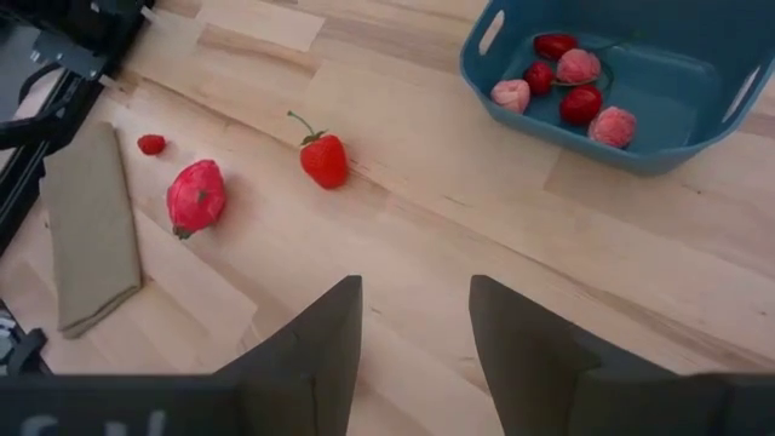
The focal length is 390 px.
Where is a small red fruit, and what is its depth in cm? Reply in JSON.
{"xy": [583, 102], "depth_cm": 25.4}
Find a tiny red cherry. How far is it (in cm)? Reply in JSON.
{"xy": [151, 144], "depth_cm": 43.8}
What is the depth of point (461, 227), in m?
0.287
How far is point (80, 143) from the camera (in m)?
0.496
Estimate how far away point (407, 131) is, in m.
0.327
